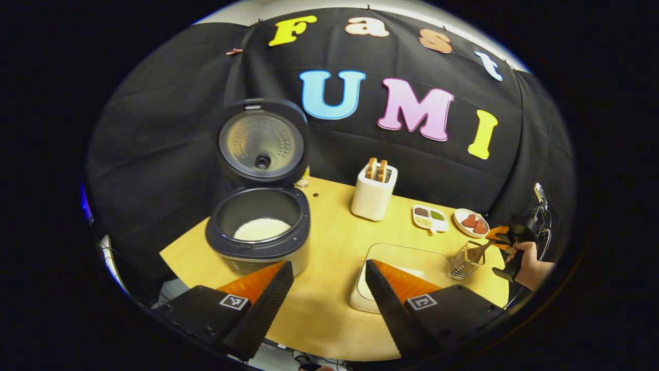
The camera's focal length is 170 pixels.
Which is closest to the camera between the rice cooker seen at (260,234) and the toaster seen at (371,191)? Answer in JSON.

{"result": "rice cooker"}

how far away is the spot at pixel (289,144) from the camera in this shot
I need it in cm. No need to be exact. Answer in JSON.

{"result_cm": 35}

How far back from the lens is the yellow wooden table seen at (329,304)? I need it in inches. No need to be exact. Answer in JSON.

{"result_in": 11}

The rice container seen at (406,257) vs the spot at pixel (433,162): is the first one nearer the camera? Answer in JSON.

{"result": true}

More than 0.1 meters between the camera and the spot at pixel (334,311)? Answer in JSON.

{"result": true}

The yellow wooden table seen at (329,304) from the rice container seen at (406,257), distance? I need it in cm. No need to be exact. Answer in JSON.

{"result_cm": 22}

